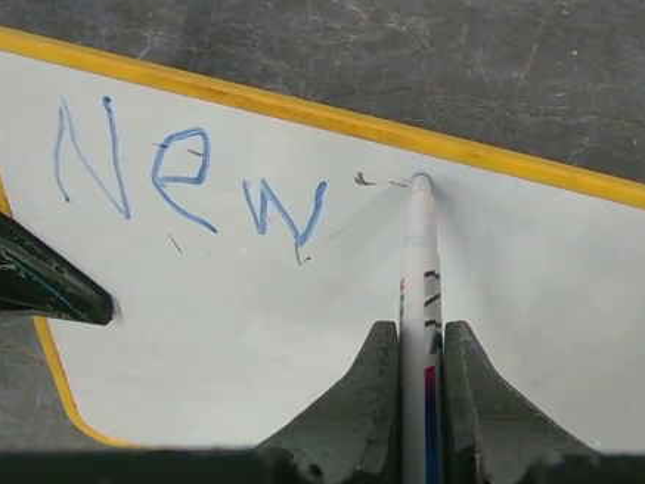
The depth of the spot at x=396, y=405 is 10.3 cm.
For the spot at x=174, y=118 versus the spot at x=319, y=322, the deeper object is the spot at x=319, y=322.
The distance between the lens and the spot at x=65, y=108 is 20.9 cm.
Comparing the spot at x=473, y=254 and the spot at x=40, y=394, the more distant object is the spot at x=40, y=394.
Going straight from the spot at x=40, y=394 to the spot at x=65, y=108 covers 21.3 cm.
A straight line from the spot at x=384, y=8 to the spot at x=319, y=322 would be 22.3 cm long.
